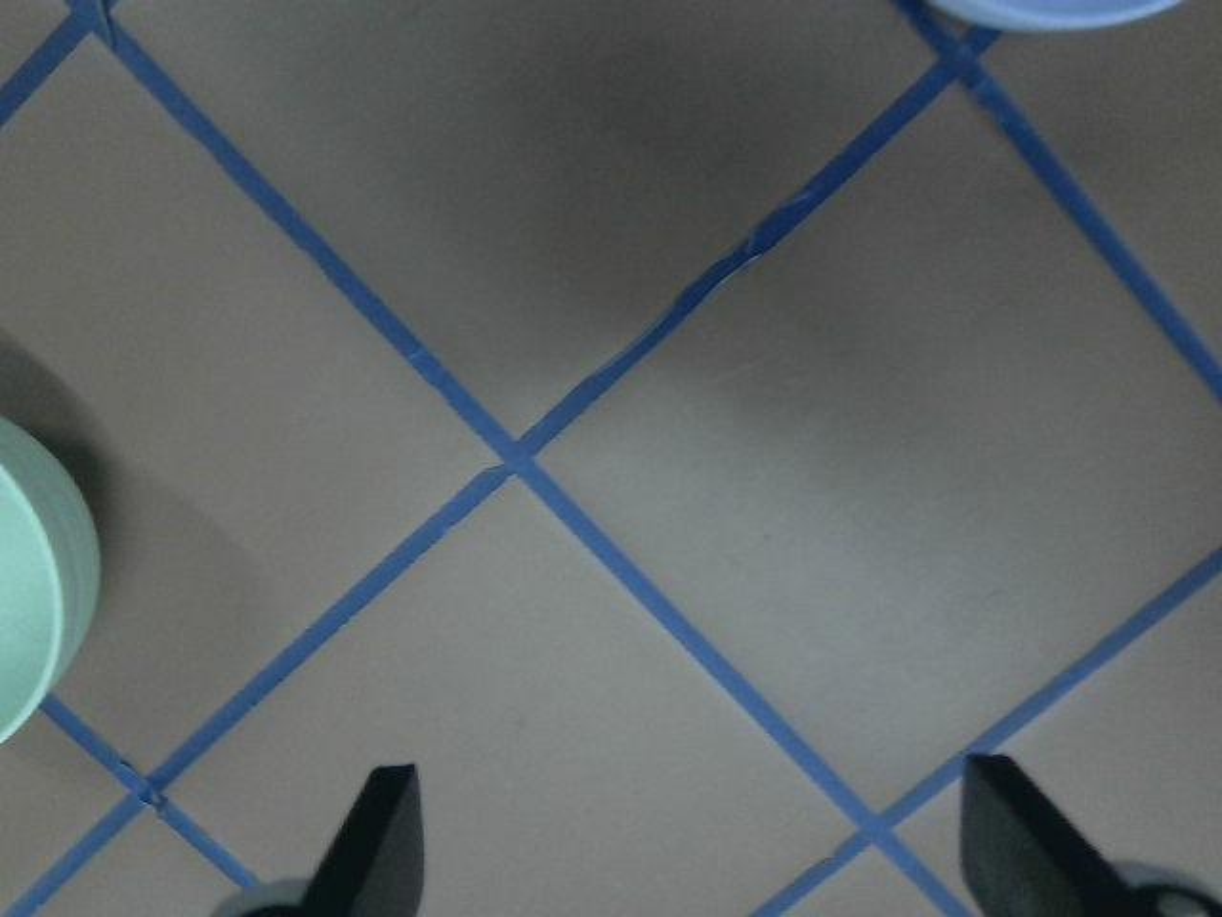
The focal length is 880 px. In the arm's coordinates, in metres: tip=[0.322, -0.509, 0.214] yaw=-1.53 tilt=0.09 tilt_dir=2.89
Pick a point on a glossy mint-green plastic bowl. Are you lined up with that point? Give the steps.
Glossy mint-green plastic bowl: at (48, 539)
Spot straight below the gripper: (659, 500)
Gap right in the picture ≈ -0.209 m
Gap up in the picture ≈ 0.007 m (measured parallel to the ground, though from here the point appears below the landing spot)
Picture right, in the arm's axes = (cos(yaw), sin(yaw)) = (cos(-1.53), sin(-1.53)) = (0.041, -0.999)
Picture up, in the arm's axes = (-sin(yaw), cos(yaw)) = (0.999, 0.041)
Move = gap right × picture right + gap up × picture up = -0.209 × (0.041, -0.999) + 0.007 × (0.999, 0.041) = (-0.002, 0.209) m
New position = tip + move = (0.322, -0.509) + (-0.002, 0.209) = (0.320, -0.300) m
Length of the move = √((-0.002)² + 0.209²) = 0.209 m
Lined up (within 0.02 m)? 0.209 ≥ 0.02, so no
